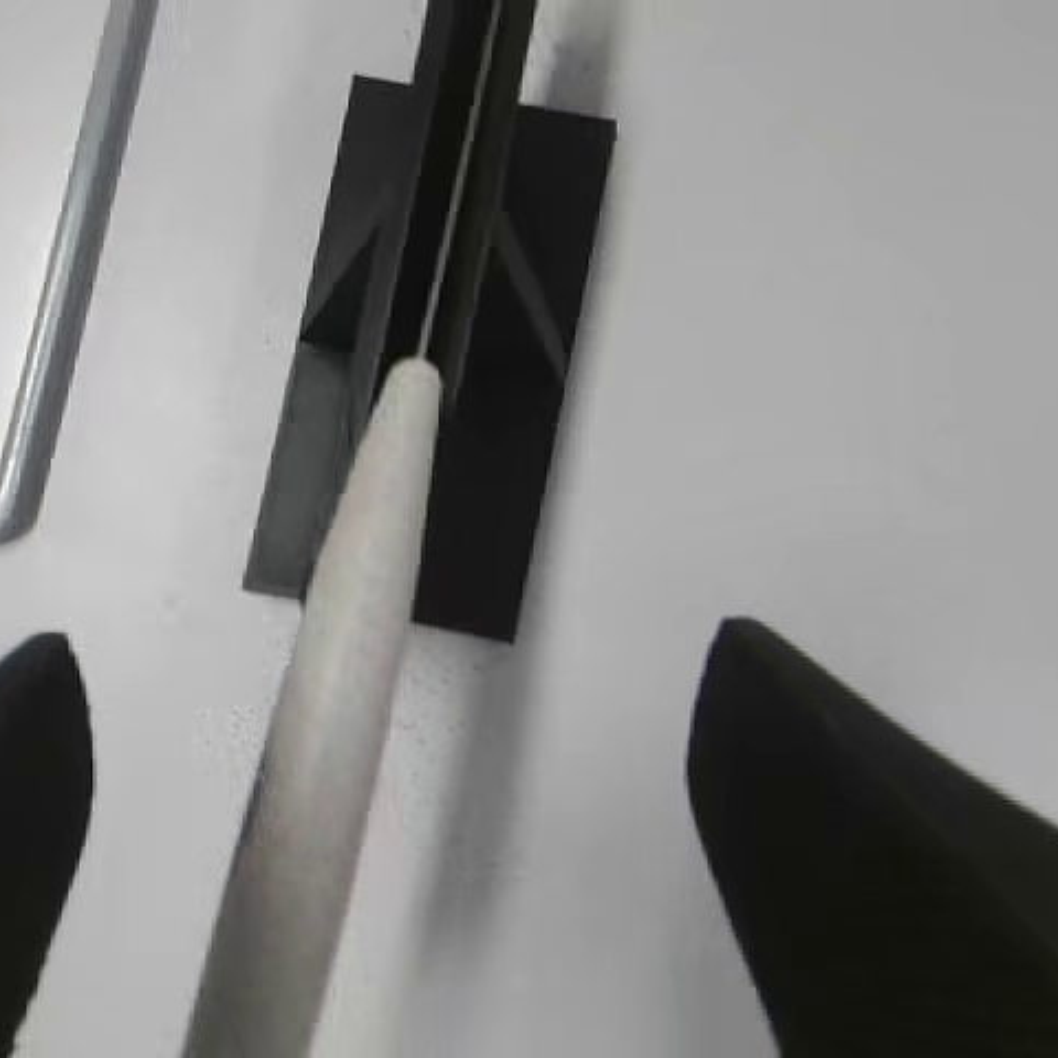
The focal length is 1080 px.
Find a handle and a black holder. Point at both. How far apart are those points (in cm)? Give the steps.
Handle: at (358, 596), depth ~ 16.4 cm
Black holder: at (444, 336), depth ~ 18.3 cm
Gap in the image plane ~ 4.4 cm
Depth gap = 18.3 - 16.4 = 1.9 cm
Straight-line distance = sqrt(gap in the image plane**2 + depth gap**2) = sqrt(4.4**2 + 1.9**2) = 4.8 cm
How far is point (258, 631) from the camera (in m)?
0.308
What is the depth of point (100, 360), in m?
0.316
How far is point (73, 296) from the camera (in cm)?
31.3
